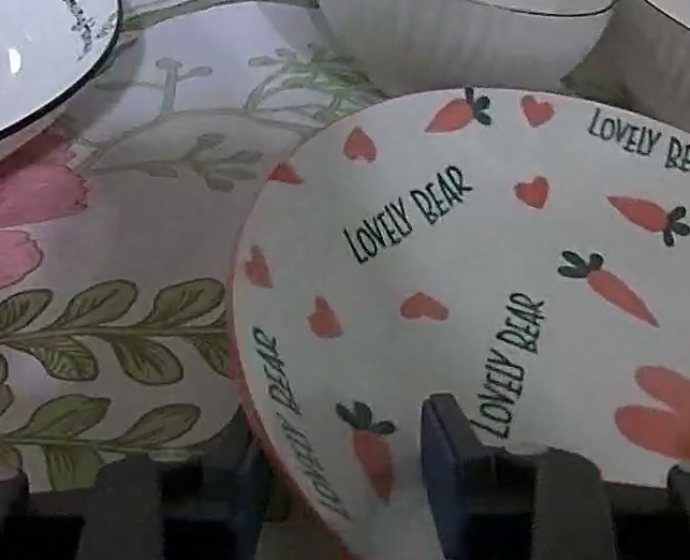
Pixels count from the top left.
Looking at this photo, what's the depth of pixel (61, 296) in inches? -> 7.6 inches.
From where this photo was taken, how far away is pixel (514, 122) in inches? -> 9.7 inches.
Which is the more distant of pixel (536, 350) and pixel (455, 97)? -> Pixel (455, 97).
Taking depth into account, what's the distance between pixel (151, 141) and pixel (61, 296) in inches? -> 2.9 inches.
